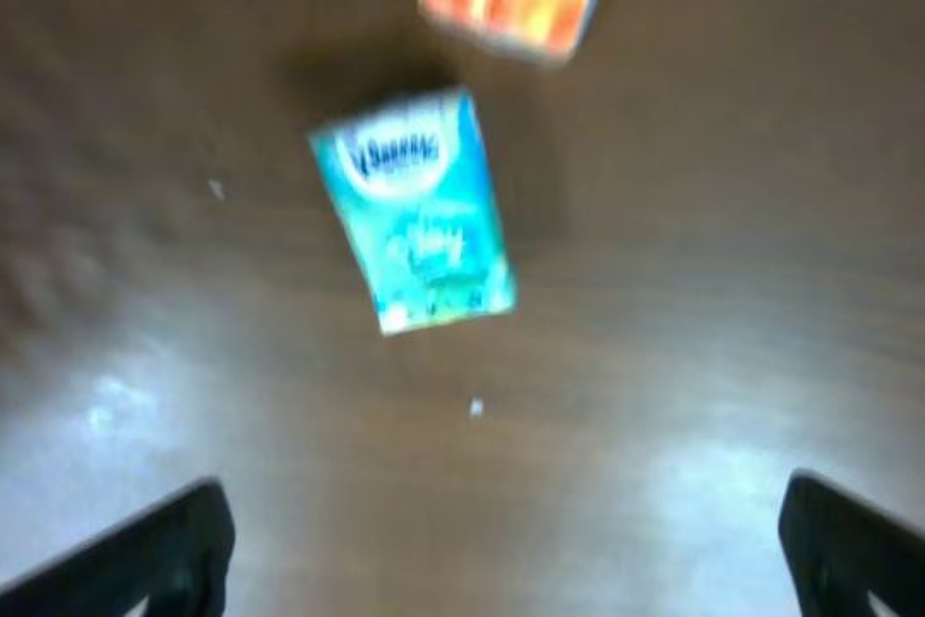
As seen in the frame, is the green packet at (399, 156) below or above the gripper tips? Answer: above
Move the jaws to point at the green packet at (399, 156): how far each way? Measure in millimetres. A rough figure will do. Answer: 36mm left, 36mm up
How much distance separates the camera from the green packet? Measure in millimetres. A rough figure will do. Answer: approx. 188mm
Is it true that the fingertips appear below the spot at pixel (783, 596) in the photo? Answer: no
